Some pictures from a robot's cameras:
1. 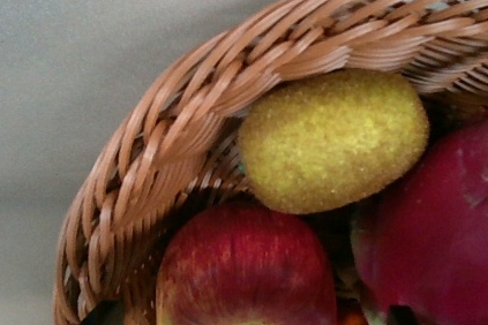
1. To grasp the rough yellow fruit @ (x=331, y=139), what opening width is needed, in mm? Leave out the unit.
44
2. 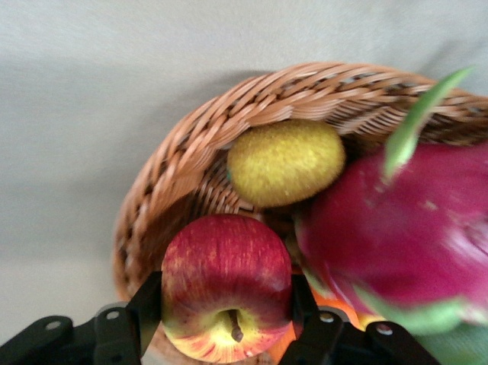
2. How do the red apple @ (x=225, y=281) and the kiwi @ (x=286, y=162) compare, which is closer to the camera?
red apple
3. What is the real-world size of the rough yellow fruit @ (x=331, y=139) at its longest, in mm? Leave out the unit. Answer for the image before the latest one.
64
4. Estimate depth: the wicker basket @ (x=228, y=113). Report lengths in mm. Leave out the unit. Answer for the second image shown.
140
